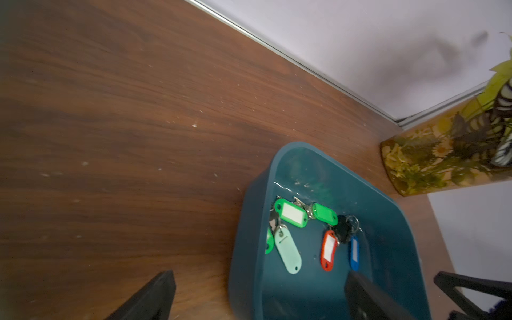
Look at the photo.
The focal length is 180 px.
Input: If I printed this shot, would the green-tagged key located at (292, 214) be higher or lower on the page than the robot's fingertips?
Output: Higher.
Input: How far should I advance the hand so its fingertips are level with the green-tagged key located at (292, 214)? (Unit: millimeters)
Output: 109 millimeters.
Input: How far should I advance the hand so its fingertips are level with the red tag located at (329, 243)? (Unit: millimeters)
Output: 109 millimeters.
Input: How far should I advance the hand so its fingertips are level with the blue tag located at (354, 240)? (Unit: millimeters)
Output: 133 millimeters.
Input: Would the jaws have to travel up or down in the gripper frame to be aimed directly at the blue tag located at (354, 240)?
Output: Down.
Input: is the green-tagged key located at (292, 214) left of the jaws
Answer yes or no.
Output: No.
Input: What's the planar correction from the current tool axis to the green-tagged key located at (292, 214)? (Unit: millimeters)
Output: Right by 43 millimeters, then down by 51 millimeters.
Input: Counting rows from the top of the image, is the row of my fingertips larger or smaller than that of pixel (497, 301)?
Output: Smaller.
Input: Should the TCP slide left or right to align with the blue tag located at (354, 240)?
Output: Right.
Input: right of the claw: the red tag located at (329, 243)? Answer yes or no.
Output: Yes.
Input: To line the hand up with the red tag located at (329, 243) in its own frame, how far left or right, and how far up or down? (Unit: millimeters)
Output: Right by 96 millimeters, then down by 97 millimeters.
